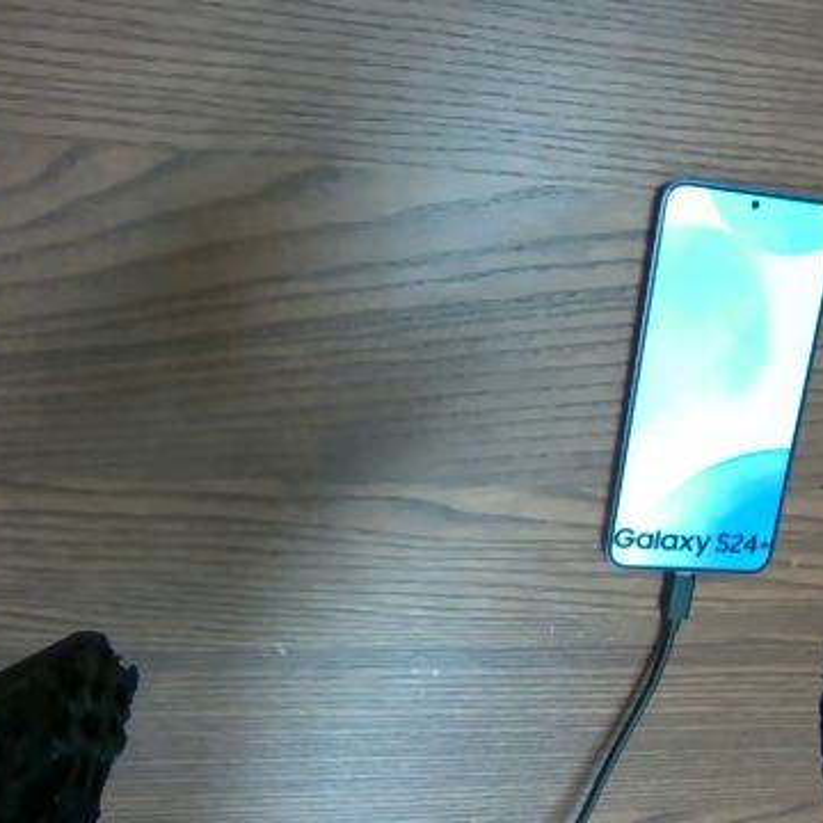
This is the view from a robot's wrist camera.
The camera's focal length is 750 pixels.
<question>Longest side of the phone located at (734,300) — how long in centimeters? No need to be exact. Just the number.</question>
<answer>16</answer>
